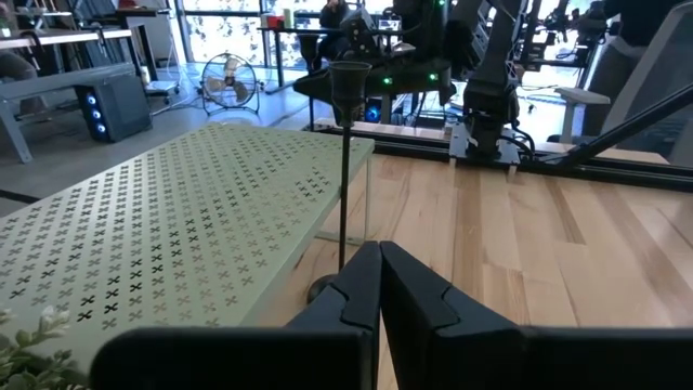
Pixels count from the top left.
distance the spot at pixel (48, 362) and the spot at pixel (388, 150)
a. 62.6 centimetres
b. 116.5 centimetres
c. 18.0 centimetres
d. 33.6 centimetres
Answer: a.
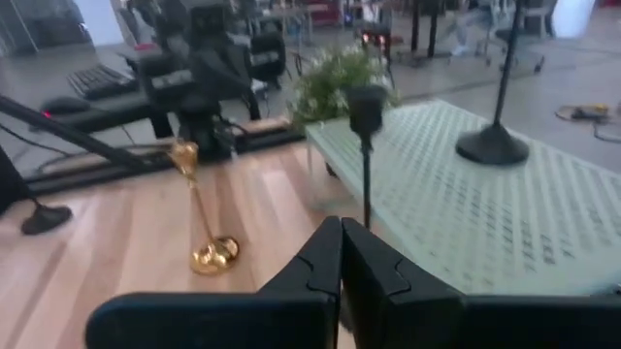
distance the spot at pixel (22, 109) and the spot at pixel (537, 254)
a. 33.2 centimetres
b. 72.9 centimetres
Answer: b.
